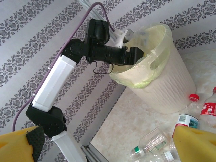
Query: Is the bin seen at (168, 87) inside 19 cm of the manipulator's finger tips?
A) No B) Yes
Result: A
